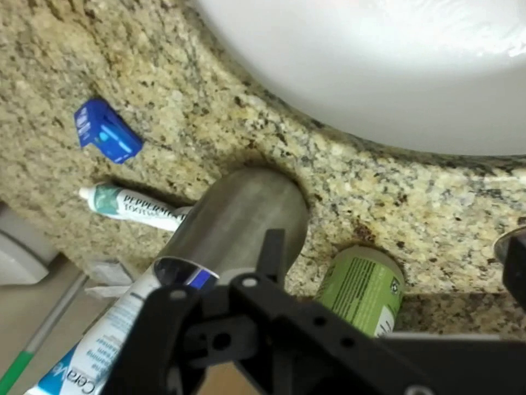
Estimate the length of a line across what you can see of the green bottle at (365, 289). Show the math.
True size ≈ 6.4 cm
Opposite edges: (327, 271), (400, 305)
Apparent size = √((400 − 327)² + (305 − 271)²) = 81 px
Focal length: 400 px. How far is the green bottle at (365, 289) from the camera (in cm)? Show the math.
Distance from the camera = focal length × true size / apparent size = 400 × 6.4 / 81 = 31.6 cm
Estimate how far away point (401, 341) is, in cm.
9.5
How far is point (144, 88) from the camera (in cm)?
31.1
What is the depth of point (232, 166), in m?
0.33
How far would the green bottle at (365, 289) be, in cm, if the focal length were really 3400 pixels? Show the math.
Distance from the camera = focal length × true size / apparent size = 3400 × 6.4 / 81 = 268.6 cm
